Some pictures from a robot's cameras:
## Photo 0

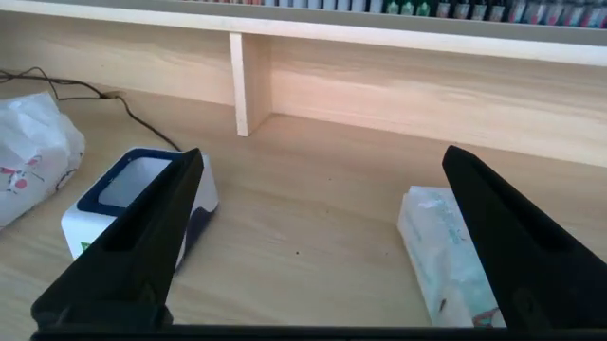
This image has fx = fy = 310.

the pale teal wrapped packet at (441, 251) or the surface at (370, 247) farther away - the surface at (370, 247)
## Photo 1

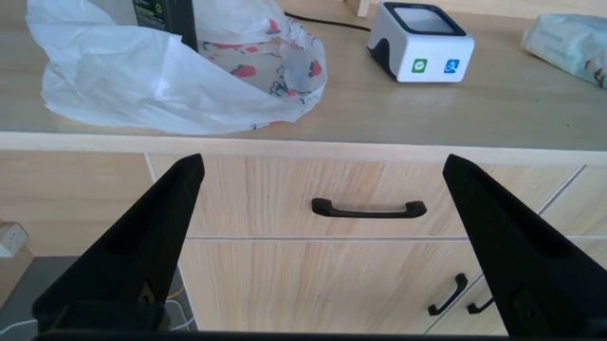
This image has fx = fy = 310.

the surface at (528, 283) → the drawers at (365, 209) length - 29.0 centimetres
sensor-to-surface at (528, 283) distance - 8.1 centimetres
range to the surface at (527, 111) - 36.5 centimetres
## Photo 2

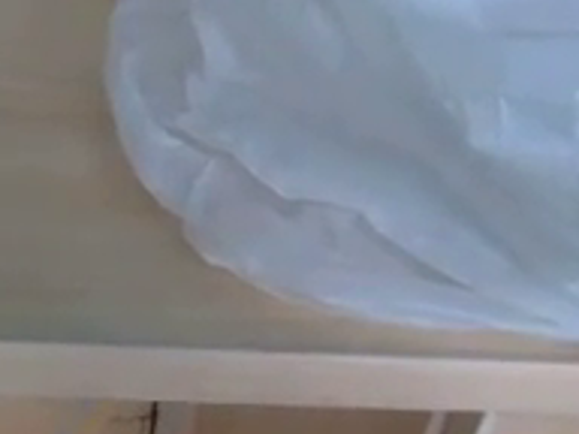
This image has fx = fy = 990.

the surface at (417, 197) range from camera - 29.3 centimetres
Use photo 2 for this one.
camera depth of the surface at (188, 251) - 30.1 centimetres
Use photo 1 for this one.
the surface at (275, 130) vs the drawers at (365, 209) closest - the surface at (275, 130)
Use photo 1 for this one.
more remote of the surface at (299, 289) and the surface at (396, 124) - the surface at (299, 289)
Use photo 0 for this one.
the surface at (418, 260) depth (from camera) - 28.5 centimetres
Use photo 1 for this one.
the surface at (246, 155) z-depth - 30.2 centimetres
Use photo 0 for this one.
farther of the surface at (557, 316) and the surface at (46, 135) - the surface at (46, 135)
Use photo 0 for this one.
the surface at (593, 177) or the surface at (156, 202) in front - the surface at (156, 202)
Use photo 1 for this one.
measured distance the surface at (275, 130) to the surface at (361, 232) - 18.6 centimetres
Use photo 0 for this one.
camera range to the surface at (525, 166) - 43.7 centimetres
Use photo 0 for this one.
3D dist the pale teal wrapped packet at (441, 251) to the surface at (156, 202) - 23.6 centimetres
